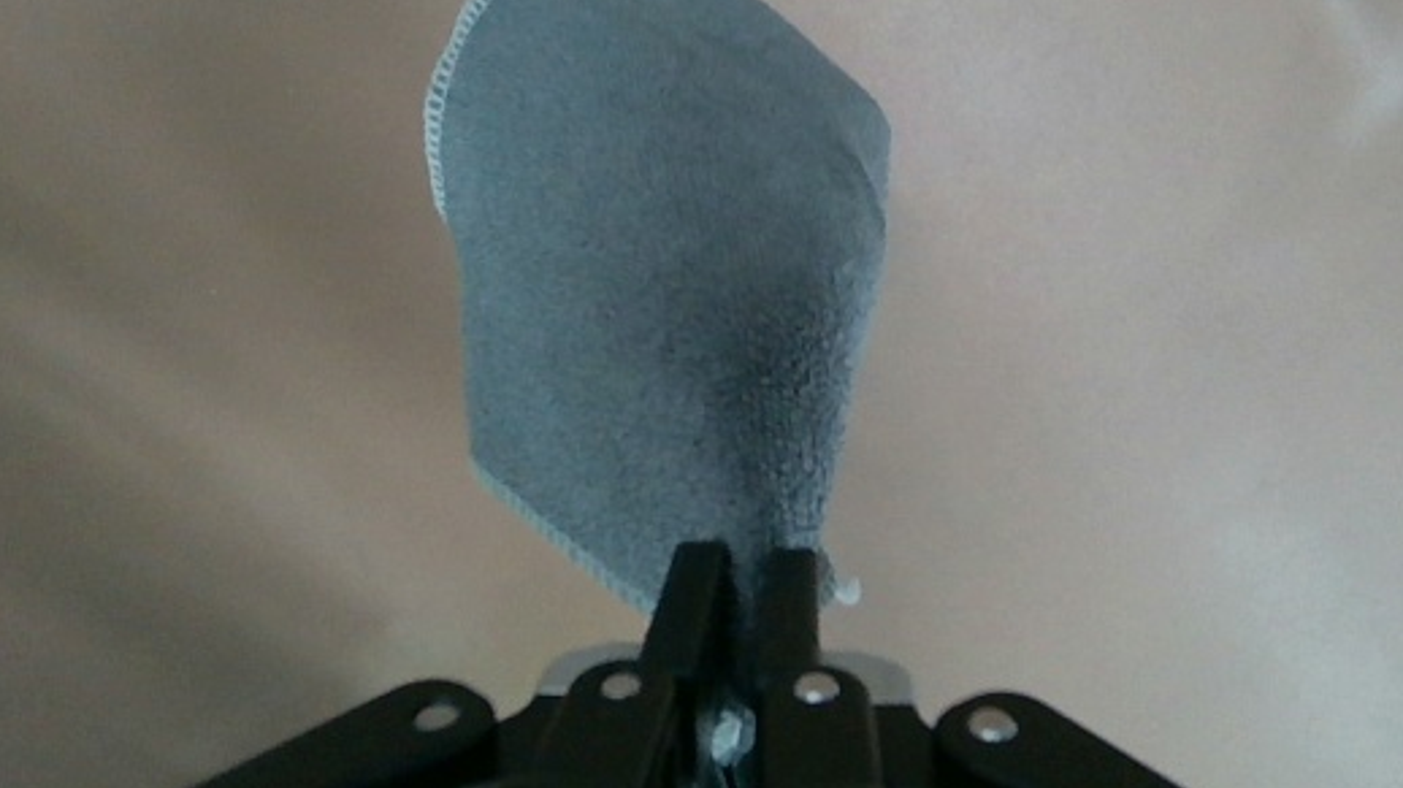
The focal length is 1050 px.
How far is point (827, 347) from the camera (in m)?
0.182
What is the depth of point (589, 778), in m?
0.095
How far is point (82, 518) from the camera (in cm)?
63.1
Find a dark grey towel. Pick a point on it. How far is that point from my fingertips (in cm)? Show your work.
Where the fingertips would meet: at (744, 649), depth ~ 16.4 cm
Dark grey towel: at (659, 171), depth ~ 19.9 cm
Ahead = object depth - fingertip depth = 19.9 - 16.4 = 3.5 cm
Right of the fingertips ~ -1.8 cm
Down from the fingertips ~ -7.8 cm
Total distance = sqrt(ahead**2 + right**2 + down**2) = sqrt(3.5**2 + (-1.8)**2 + (-7.8)**2) = 8.7 cm
